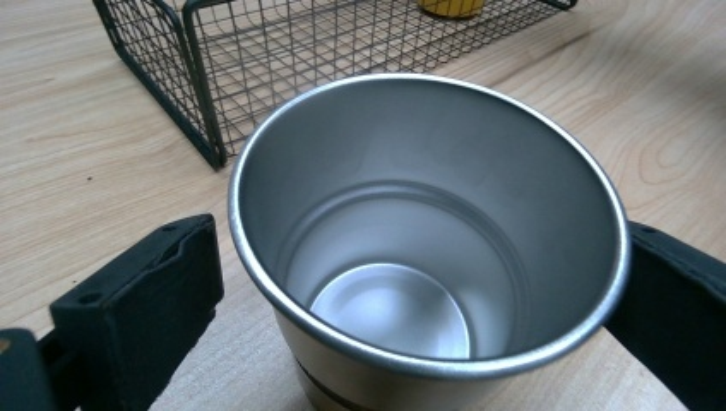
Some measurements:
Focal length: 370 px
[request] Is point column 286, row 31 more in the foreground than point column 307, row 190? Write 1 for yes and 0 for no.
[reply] 0
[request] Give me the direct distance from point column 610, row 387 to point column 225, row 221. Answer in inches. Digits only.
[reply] 6.6
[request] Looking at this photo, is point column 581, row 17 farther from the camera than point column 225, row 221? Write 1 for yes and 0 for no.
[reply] 1
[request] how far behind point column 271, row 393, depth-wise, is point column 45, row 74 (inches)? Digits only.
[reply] 4.3
